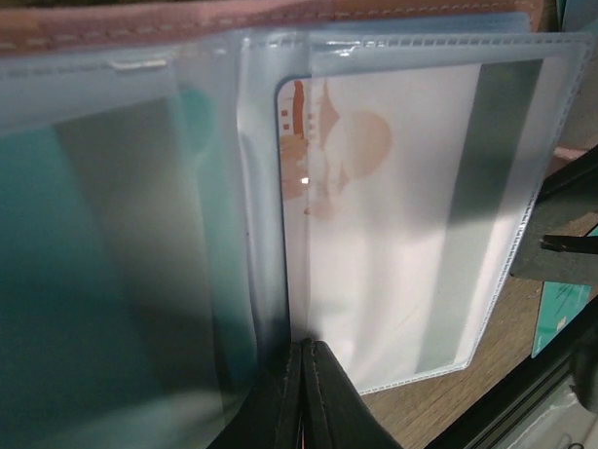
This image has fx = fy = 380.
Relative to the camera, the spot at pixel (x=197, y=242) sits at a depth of 6 cm.
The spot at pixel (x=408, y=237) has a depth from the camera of 8 cm.
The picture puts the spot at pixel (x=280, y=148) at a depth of 6 cm.
